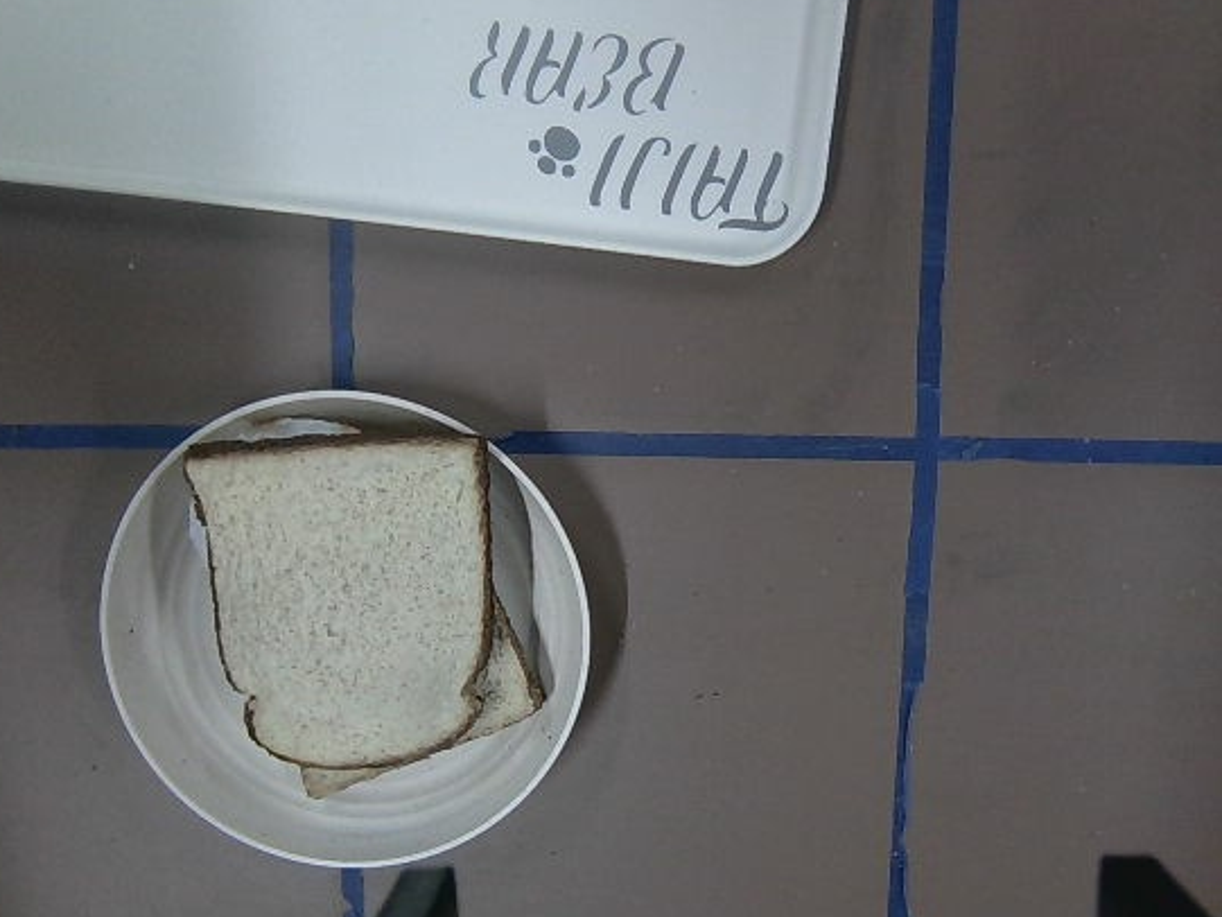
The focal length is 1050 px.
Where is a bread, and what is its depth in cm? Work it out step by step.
Location: (351, 572)
Opposite edges: (335, 437), (347, 767)
Size in pixels = sqrt((347 - 335)**2 + (767 - 437)**2) = 330 px
Actual size ~ 13.6 cm
Distance = focal length * actual size / size in pixels = 1050 * 13.6 / 330 = 43.3 cm
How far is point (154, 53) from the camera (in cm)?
41.8
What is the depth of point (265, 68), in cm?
41.9
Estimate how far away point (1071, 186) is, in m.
0.43
